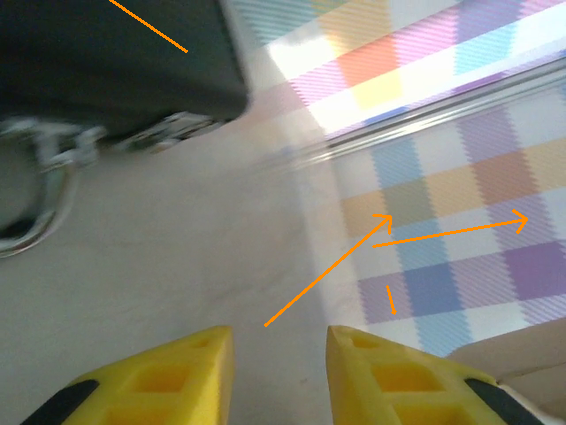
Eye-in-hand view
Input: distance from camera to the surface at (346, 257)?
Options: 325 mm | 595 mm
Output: 595 mm
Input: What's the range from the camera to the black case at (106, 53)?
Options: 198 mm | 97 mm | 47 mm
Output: 97 mm
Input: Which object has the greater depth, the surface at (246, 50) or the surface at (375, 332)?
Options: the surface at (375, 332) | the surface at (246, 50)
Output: the surface at (375, 332)
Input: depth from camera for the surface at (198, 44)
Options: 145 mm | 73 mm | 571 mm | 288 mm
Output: 145 mm
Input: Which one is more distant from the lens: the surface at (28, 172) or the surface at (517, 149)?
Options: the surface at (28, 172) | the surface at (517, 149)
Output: the surface at (517, 149)
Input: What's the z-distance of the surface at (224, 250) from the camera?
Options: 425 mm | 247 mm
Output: 247 mm
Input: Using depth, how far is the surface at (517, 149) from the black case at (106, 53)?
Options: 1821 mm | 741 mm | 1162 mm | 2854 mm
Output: 741 mm
